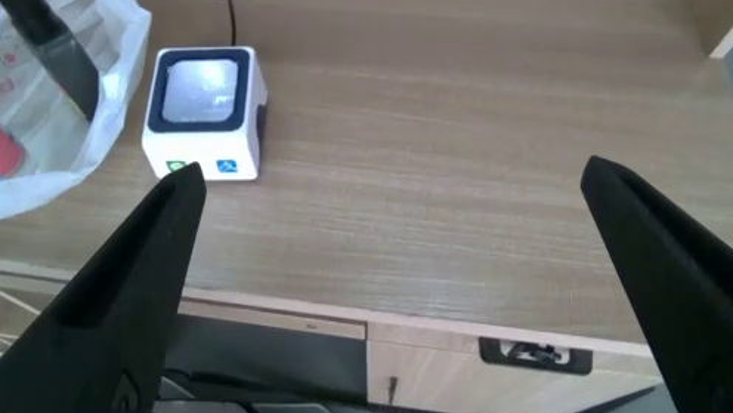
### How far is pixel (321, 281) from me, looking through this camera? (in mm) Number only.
413

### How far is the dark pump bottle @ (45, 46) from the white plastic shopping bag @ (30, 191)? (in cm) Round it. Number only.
13

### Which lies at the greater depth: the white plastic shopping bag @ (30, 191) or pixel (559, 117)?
pixel (559, 117)

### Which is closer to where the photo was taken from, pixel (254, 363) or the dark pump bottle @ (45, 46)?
dark pump bottle @ (45, 46)

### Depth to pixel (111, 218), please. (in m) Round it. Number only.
0.44

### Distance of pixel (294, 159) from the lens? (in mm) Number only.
475

